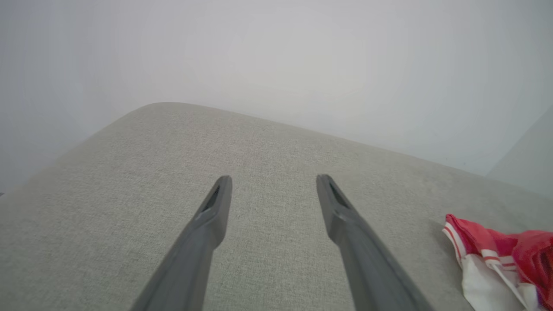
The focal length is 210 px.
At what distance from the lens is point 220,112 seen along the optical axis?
422 mm

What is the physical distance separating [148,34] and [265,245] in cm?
56.8

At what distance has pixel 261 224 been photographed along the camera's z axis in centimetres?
22.2

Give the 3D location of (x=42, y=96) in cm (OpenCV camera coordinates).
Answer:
(-67.3, -15.4, 56.5)

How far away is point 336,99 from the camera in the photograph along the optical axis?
1.882ft

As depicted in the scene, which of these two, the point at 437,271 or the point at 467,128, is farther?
the point at 467,128

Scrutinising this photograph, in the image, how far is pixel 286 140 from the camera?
362 millimetres

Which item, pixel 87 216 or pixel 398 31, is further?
pixel 398 31

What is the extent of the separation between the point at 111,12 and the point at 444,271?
774 millimetres

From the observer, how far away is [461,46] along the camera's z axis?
483 mm

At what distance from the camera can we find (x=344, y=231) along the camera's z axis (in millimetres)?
72

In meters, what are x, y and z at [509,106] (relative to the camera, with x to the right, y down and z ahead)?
(0.653, -0.121, 0.560)

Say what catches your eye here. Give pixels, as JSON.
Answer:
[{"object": "garment", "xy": [497, 255]}]

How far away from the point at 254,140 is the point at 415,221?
0.249 meters

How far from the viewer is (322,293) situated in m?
0.181

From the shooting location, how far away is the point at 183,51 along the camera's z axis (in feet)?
1.709

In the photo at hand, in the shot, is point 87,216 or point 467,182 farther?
point 467,182

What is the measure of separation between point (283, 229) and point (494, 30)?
661mm
